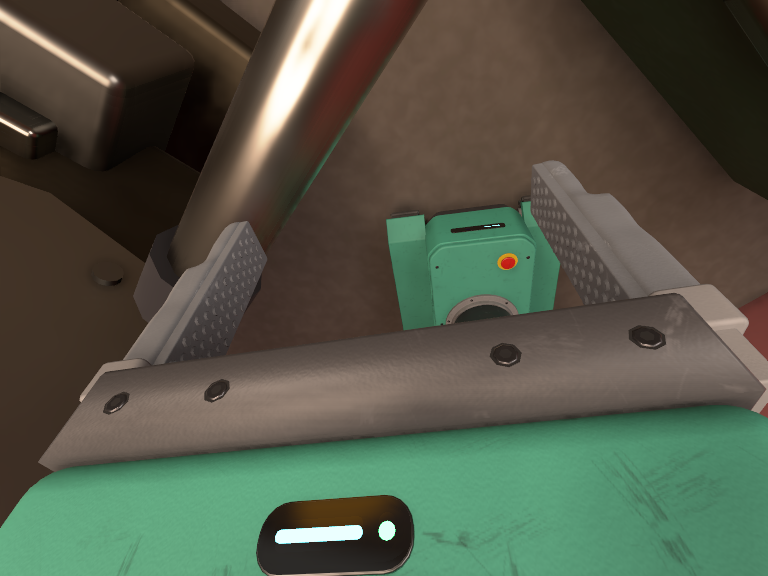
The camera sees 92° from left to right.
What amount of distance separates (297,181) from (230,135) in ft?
0.118

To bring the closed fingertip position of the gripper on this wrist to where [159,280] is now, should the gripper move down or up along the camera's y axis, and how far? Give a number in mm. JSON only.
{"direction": "down", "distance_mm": 25}

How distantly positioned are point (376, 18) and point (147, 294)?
0.641 feet

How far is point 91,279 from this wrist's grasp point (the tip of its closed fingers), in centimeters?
32.8

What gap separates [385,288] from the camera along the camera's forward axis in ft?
4.171

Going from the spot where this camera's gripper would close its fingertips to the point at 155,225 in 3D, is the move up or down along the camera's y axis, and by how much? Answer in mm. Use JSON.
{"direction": "up", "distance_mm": 56}

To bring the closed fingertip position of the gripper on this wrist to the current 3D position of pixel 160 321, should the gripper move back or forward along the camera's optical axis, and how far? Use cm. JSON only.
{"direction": "back", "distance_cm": 4.1}

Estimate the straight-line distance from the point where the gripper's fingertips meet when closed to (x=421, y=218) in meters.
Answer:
0.871

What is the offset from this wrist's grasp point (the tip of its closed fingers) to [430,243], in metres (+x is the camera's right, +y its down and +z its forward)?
(0.115, -0.082, 0.782)

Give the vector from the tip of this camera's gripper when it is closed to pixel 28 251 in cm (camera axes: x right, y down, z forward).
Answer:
(-30.8, -0.3, 17.2)

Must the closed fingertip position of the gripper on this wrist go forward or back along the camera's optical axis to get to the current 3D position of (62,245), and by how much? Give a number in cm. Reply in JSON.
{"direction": "forward", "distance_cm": 19.3}

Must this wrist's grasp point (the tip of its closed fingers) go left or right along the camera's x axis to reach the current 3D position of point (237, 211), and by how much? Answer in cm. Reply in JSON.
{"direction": "left", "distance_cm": 7.6}

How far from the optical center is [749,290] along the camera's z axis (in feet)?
4.016

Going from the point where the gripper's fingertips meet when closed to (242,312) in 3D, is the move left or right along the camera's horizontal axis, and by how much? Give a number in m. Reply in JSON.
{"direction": "left", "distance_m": 0.053}

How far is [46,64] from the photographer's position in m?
0.424

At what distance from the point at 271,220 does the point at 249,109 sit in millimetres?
57

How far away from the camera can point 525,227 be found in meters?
0.915

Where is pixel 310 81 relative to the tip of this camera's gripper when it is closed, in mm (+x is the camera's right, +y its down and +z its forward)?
(-31, -56, 3)

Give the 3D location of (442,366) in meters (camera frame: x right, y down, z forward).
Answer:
(0.009, 0.013, 0.060)

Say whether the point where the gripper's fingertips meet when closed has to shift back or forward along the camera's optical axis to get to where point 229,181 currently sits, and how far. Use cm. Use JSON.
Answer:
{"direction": "forward", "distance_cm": 3.3}
